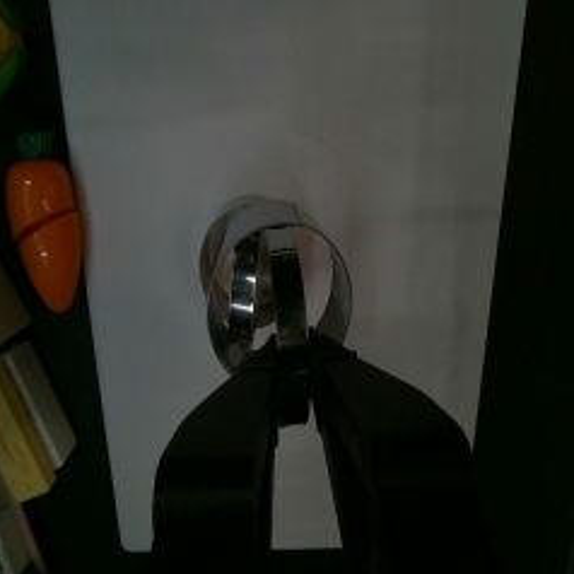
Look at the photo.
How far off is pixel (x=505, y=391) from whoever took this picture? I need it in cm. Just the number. 27.8
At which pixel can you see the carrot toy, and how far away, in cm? (x=47, y=218), 22.0 centimeters
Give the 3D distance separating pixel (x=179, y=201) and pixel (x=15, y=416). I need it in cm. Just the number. 15.1
